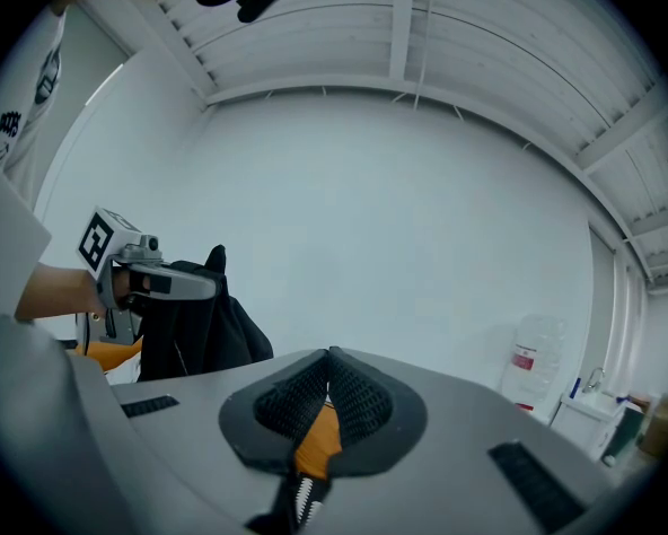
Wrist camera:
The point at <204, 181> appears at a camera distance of 118.6 centimetres.
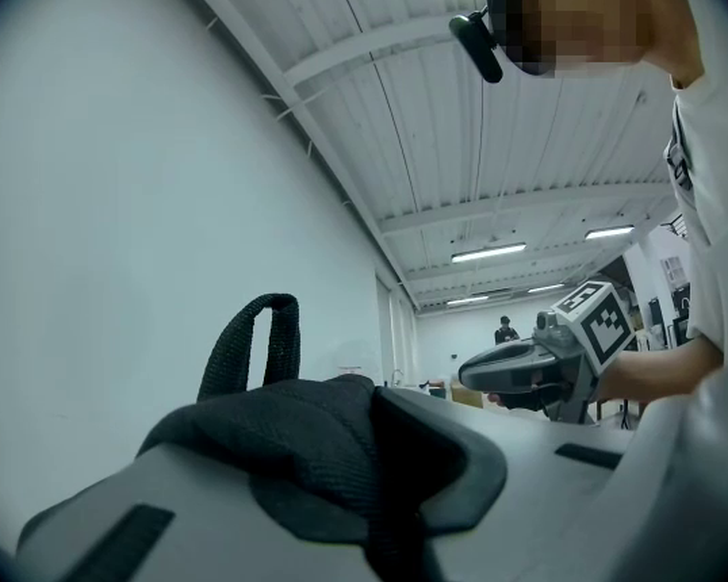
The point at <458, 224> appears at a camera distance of 301.4 centimetres.
